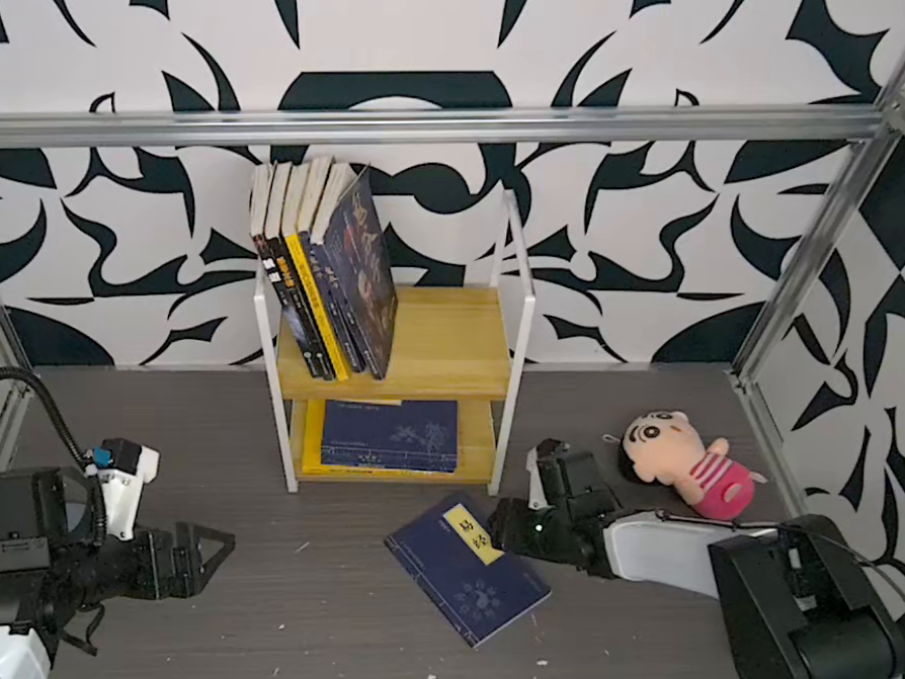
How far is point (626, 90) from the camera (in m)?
0.944
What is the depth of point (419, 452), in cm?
104.0
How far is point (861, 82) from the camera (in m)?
0.942
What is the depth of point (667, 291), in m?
1.186
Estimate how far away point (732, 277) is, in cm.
115.8
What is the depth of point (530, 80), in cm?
93.6
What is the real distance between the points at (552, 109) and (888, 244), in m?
0.467
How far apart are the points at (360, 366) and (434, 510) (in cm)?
24.1
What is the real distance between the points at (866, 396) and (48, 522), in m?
1.012
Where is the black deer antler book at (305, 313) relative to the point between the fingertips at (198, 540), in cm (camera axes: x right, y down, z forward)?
10.6, -24.7, 6.6
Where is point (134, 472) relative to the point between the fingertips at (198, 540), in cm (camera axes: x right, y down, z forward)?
-4.5, -7.4, -7.6
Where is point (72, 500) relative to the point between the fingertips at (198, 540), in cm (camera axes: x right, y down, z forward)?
-8.2, -5.1, -13.5
